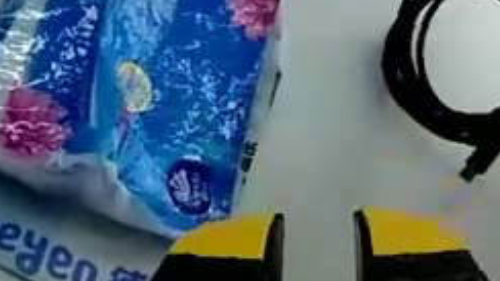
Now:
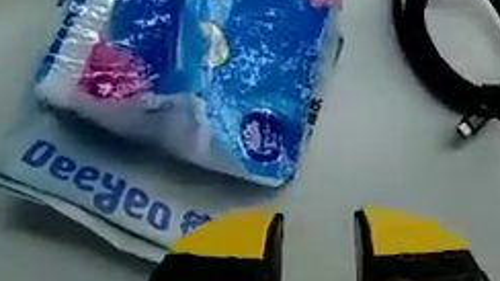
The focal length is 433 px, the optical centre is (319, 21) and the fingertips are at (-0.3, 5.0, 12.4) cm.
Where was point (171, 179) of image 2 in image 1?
[98, 233]
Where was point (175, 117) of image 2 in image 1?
[89, 178]
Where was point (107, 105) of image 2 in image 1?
[23, 161]
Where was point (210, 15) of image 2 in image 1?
[132, 53]
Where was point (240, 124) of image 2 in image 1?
[167, 173]
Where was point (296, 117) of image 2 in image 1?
[227, 164]
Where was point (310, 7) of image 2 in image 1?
[245, 38]
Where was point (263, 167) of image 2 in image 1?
[191, 221]
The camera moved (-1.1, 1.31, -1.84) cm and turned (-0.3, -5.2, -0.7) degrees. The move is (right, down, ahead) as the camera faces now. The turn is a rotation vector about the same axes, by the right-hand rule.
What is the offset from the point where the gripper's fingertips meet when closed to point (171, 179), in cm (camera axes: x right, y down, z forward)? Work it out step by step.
Same point in image 1: (98, 233)
Lens distortion: too large to triangulate
Depth by eye ≈ 14.8 cm
Right of the camera ≈ -5.5 cm
Down from the camera ≈ 5.9 cm
Offset = (right, down, depth) - fingertips = (-5.5, 5.9, 14.8) - (-0.3, 5.0, 12.4) = (-5.2, 0.9, 2.4) cm
Between the fingers? no
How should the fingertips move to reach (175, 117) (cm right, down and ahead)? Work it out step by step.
Same point in image 1: (89, 178)
Lens distortion: too large to triangulate
Depth by eye ≈ 13.1 cm
Right of the camera ≈ -4.6 cm
Down from the camera ≈ 3.1 cm
Offset = (right, down, depth) - fingertips = (-4.6, 3.1, 13.1) - (-0.3, 5.0, 12.4) = (-4.3, -1.9, 0.7) cm
Between the fingers? no
